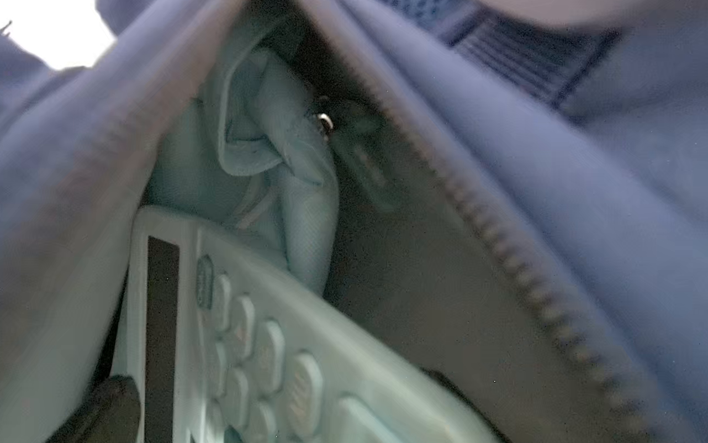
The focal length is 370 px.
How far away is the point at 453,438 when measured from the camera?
67 mm

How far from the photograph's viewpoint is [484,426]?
6.9 cm

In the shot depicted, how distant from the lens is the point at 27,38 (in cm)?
51.4

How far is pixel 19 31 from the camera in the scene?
503mm
